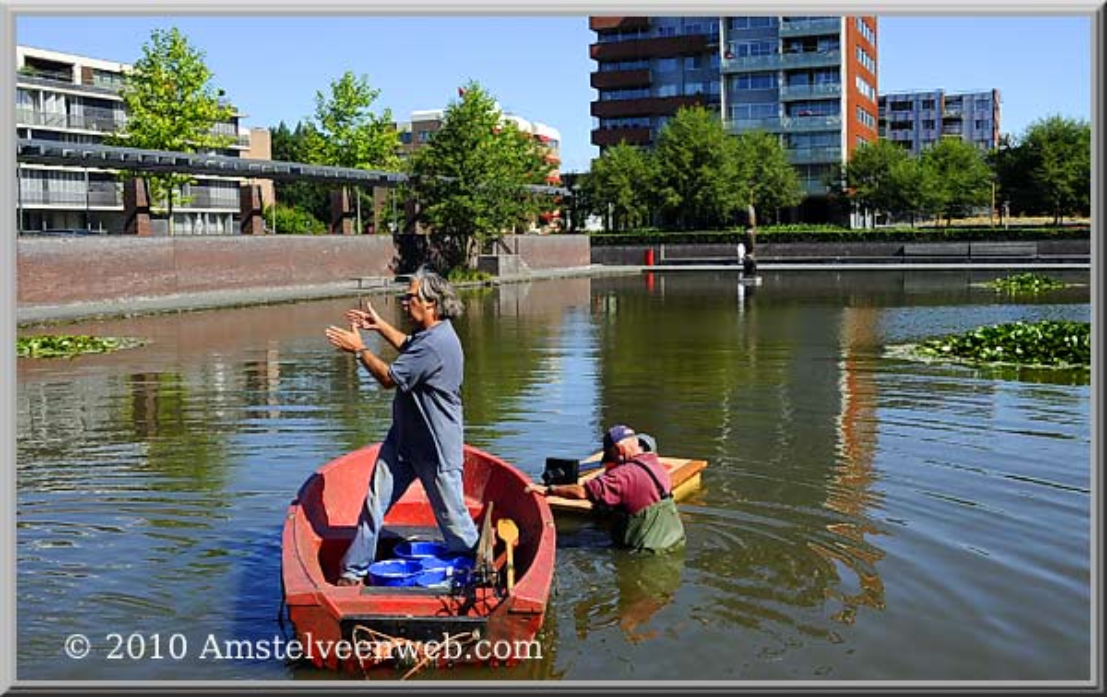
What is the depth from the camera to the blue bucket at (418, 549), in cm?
753.9
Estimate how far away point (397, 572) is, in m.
7.00
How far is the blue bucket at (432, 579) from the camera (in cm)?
683.6
